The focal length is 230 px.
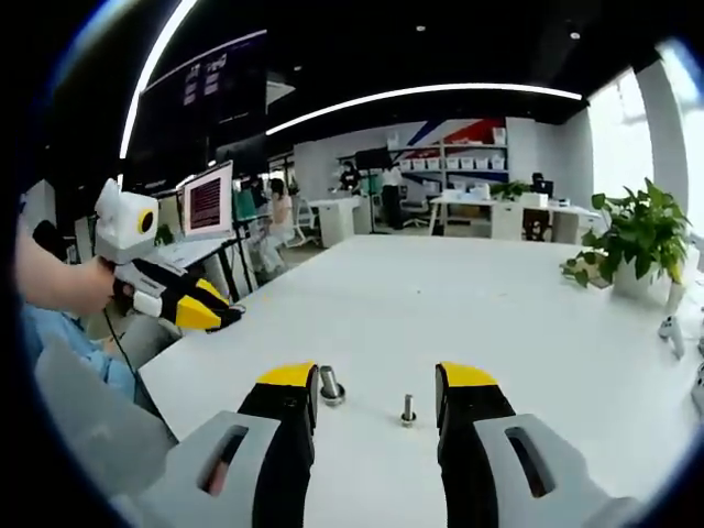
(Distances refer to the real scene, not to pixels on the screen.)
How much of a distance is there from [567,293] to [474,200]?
8.894ft

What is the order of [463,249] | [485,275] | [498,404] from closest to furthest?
[498,404], [485,275], [463,249]

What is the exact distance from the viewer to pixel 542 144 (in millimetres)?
3660

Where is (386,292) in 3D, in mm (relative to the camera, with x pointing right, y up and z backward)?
(42, -79, -625)

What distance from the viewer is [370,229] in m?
4.19

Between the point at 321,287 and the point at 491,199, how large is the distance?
3.08 metres

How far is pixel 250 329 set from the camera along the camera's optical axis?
486 millimetres

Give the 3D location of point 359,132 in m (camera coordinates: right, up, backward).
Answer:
(-0.315, 3.429, -5.448)

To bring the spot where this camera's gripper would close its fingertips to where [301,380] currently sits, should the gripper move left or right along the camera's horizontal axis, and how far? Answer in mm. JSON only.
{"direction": "left", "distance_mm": 41}

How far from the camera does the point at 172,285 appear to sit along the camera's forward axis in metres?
0.19

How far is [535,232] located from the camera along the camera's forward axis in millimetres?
3169

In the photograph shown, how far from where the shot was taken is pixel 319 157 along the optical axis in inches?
232.49

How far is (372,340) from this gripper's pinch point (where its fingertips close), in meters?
0.32

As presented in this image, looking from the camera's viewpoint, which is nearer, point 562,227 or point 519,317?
point 519,317

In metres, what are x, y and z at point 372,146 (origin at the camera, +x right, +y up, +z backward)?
(0.032, 2.978, -5.464)

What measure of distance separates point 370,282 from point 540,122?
5.81m

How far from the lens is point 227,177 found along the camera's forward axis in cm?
61.7

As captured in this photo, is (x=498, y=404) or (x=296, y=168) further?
(x=296, y=168)

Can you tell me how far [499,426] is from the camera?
0.05 metres

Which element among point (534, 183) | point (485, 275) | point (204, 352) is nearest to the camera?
point (204, 352)

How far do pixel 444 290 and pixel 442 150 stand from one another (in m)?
5.19

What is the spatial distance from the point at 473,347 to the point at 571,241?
3.11 m

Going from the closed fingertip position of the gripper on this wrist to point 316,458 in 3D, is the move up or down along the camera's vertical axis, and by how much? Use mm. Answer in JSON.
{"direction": "down", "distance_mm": 183}

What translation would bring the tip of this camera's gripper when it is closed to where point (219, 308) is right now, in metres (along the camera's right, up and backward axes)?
(-0.186, 0.003, -0.097)

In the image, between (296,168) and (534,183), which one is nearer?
(534,183)

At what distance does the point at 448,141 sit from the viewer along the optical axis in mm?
4759

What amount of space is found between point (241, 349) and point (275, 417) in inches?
17.66
